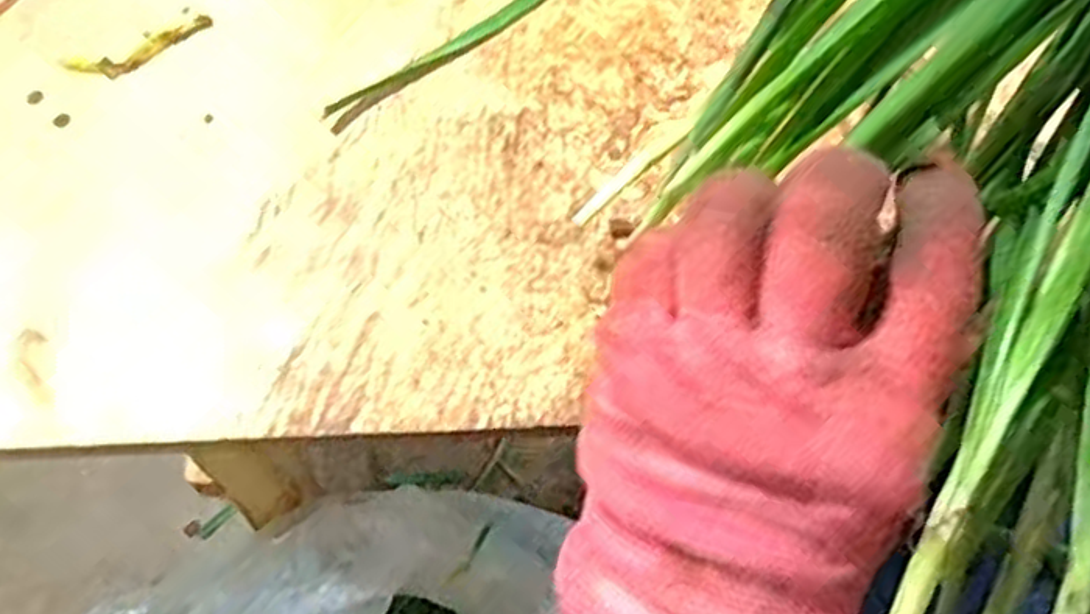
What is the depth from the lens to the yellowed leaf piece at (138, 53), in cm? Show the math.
Edges: (71, 72), (213, 22)
Physical span across the view ≈ 5.9 cm
Span in the image = √((213 - 71)² + (72 - 22)²) = 151 px
Focal length ≈ 970 px
Depth = focal length × physical span / span in the image = 970 × 5.9 / 151 = 37.9 cm
